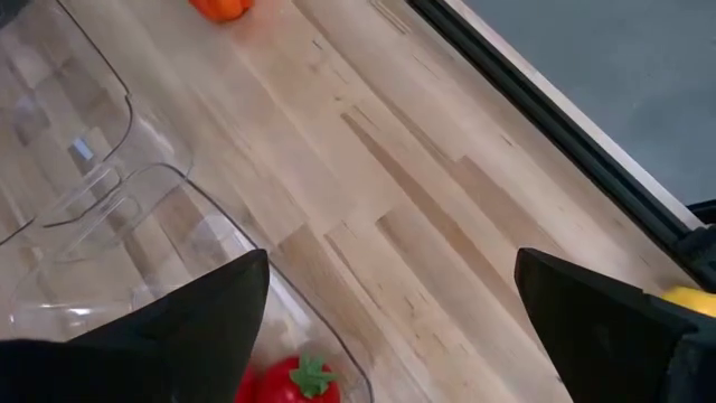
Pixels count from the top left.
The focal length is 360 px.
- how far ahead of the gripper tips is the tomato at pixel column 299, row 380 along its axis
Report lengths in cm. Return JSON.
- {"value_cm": 12}
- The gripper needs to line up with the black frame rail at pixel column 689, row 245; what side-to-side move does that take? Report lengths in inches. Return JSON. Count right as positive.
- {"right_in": 10}
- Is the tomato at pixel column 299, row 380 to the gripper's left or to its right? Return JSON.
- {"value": "left"}
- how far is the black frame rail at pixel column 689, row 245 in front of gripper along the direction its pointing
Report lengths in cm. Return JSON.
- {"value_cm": 17}
